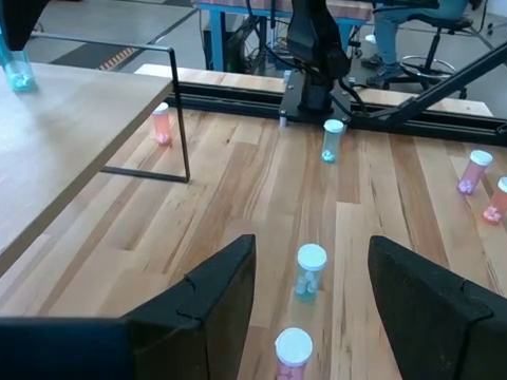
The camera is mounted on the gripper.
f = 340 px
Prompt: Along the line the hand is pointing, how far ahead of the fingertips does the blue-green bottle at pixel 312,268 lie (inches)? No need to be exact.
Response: 7 in

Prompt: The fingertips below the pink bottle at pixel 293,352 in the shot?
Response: no

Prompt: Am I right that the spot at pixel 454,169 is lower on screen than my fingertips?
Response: no

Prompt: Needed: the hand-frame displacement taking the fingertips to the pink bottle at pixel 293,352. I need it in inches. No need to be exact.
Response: 0 in to the left, 5 in down and 4 in forward

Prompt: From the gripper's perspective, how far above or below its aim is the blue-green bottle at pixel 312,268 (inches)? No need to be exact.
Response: 4 in down

